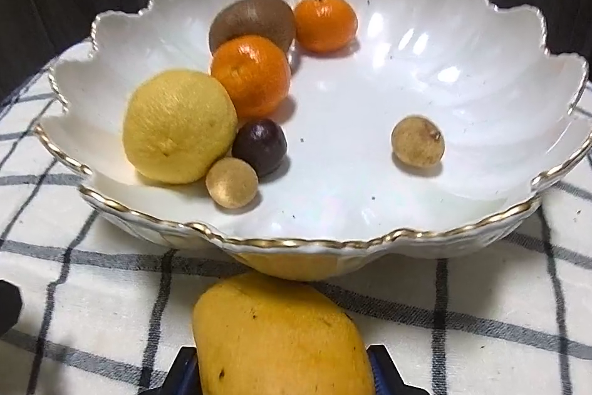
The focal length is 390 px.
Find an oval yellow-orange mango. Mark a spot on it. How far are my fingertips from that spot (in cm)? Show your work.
Where the fingertips would meet: pixel (285, 360), depth ≈ 12.9 cm
Oval yellow-orange mango: pixel (284, 365), depth ≈ 9.0 cm
Forward = object depth - fingertip depth = 9.0 - 12.9 = -3.9 cm
Right of the fingertips ≈ -0.1 cm
Down from the fingertips ≈ -1.0 cm
Distance = √(forward² + right² + down²) = √((-3.9)² + (-0.1)² + (-1.0)²) = 4.0 cm
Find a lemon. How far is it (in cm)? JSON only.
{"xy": [180, 122], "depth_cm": 15.1}
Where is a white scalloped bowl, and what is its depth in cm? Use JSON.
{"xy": [437, 51], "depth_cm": 22.8}
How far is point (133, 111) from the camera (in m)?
0.15
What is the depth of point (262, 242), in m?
0.10
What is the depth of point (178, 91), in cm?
15.3
